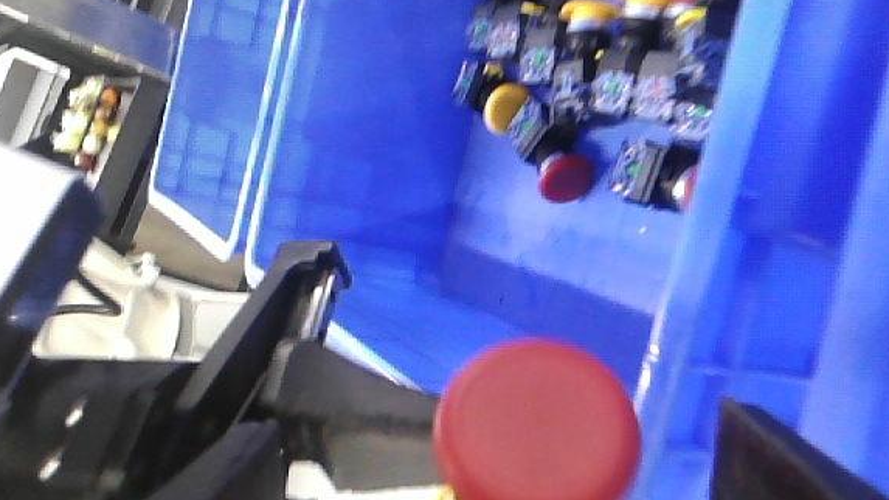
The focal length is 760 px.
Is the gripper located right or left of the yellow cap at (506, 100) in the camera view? Left.
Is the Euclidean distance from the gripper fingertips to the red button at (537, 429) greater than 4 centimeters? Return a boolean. False
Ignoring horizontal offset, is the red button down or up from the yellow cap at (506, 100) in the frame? Down.
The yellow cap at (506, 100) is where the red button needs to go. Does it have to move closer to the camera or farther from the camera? Farther.
